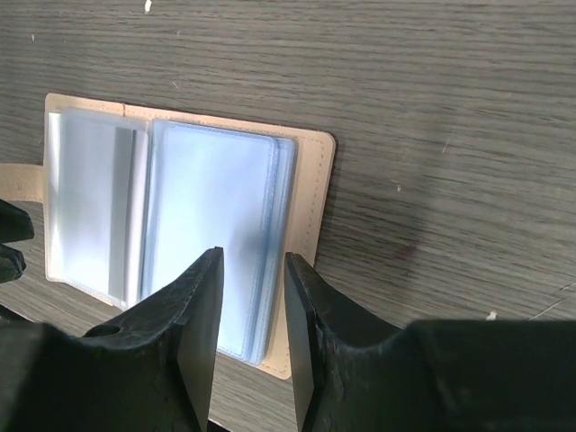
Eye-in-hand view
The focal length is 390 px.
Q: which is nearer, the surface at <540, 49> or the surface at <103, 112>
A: The surface at <540, 49>
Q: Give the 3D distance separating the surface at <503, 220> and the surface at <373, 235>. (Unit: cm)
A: Roughly 4.1 cm
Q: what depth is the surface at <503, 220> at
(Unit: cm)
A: Roughly 13.0 cm
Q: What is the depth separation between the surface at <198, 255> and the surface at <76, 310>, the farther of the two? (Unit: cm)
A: Roughly 4.9 cm
